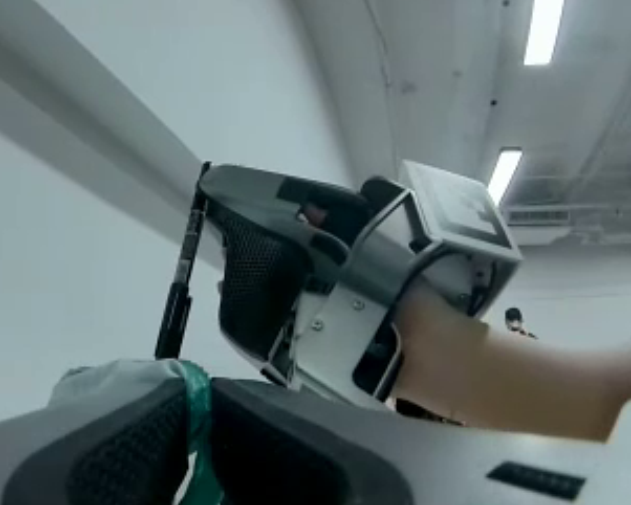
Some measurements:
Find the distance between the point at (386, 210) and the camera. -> about 16.7 centimetres
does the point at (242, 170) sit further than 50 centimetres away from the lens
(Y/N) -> N
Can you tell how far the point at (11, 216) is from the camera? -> about 37.5 centimetres
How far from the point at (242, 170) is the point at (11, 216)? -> about 50.4 centimetres
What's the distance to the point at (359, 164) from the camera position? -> about 355.0 centimetres
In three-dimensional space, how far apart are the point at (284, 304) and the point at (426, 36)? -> about 261.4 centimetres
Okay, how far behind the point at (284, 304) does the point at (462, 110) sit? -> about 260.3 centimetres
